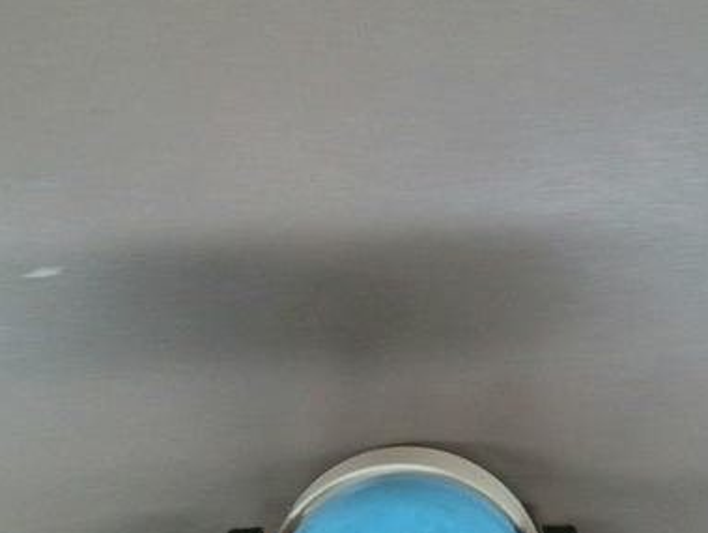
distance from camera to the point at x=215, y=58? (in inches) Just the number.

6.7

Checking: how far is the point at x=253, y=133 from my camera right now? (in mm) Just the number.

170

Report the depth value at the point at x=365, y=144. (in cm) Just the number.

16.5

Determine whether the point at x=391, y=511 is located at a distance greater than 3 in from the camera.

yes

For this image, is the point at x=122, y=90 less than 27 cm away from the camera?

yes

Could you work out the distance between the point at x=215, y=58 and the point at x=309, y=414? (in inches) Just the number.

3.3

